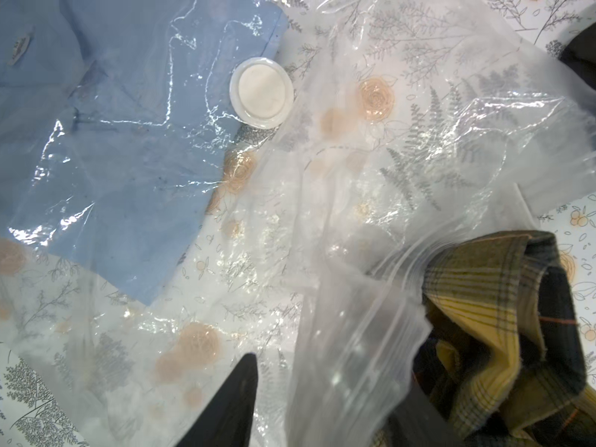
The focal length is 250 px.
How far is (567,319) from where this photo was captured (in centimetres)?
12.2

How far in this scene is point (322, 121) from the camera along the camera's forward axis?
0.243m

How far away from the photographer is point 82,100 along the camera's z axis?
0.262 meters

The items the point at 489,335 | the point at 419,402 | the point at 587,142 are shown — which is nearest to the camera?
the point at 419,402

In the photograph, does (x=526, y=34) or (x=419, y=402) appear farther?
(x=526, y=34)

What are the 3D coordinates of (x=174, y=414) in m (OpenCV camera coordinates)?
(-0.133, 0.193, 0.281)

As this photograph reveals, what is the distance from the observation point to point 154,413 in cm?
28.3

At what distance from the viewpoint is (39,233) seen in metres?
0.277

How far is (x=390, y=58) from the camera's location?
0.763 ft

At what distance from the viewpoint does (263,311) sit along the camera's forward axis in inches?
10.36

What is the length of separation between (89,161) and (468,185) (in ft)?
1.243

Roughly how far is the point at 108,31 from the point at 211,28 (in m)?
0.102

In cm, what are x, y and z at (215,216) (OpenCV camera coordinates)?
(-8.2, -0.7, 25.9)

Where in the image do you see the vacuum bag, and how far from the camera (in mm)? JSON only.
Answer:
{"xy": [397, 155], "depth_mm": 239}

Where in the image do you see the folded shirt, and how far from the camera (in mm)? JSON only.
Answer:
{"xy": [494, 309], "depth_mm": 123}

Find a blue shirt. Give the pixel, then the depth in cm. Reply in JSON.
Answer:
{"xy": [107, 155], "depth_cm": 26.4}

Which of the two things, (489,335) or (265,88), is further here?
(265,88)

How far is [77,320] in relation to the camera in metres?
0.282

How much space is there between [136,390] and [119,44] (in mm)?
334
